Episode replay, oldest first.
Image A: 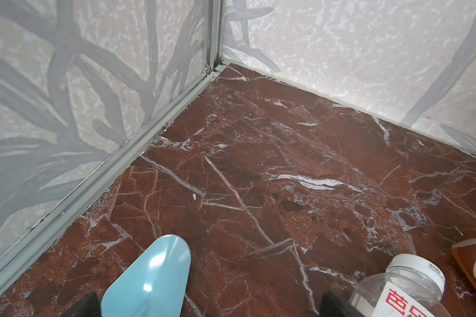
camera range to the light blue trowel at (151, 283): 211 millimeters
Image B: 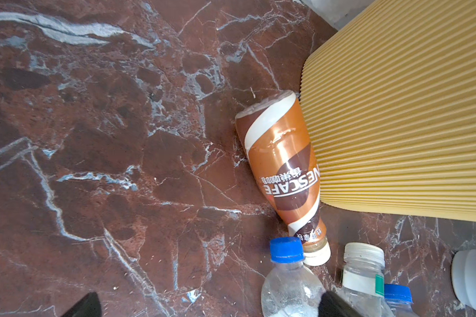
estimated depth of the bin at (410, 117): 169 millimeters
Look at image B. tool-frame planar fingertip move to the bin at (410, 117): right 153 millimeters, up 50 millimeters
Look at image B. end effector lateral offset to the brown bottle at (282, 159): right 63 millimeters
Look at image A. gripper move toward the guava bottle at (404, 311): right 155 millimeters, down 80 millimeters, forward 51 millimeters
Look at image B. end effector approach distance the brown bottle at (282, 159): 113 millimeters
